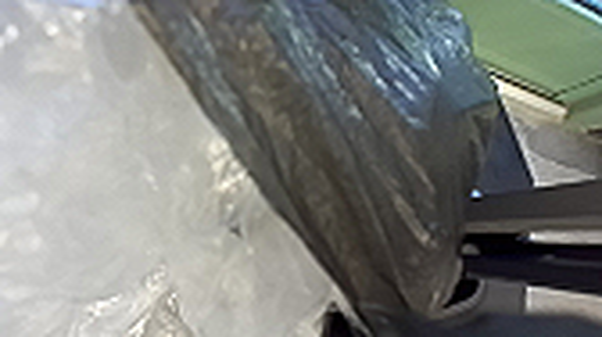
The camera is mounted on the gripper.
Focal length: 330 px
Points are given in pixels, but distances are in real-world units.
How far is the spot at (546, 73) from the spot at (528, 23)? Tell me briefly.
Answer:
25.0 cm
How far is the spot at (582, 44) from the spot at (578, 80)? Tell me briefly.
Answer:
18.2 cm
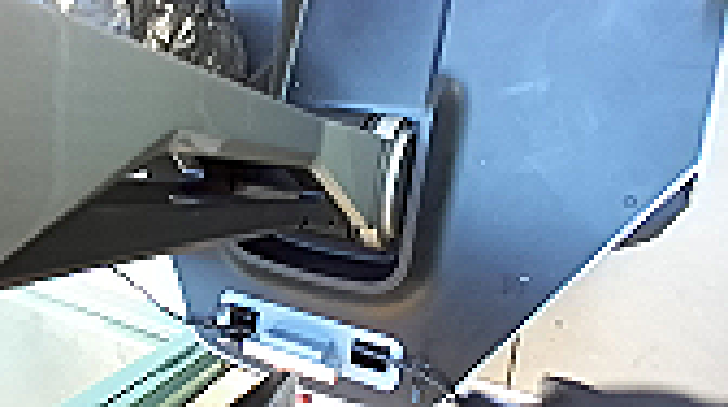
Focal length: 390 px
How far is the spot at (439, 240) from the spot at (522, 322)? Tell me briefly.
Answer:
10.4 cm
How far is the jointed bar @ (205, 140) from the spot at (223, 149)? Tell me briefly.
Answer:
1.2 cm
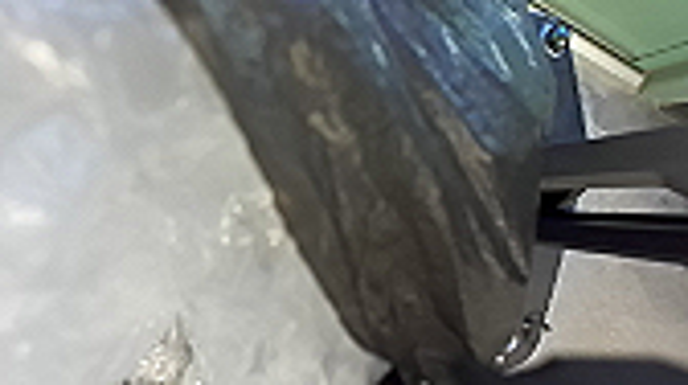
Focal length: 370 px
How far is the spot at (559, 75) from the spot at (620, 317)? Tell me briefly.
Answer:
91.0 cm
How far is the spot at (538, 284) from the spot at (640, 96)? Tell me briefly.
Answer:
94.3 cm
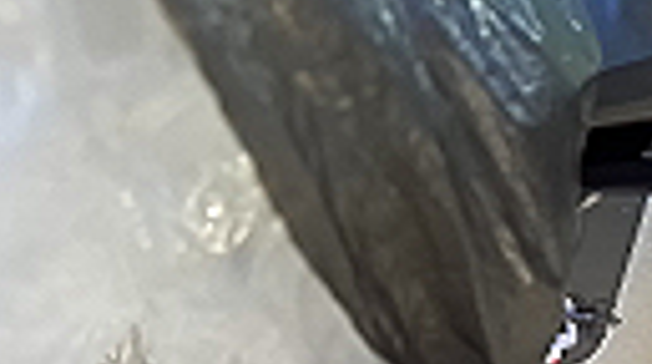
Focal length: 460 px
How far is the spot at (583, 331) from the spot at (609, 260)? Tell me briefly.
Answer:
8.8 cm
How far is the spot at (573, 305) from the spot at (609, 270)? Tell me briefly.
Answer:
6.5 cm
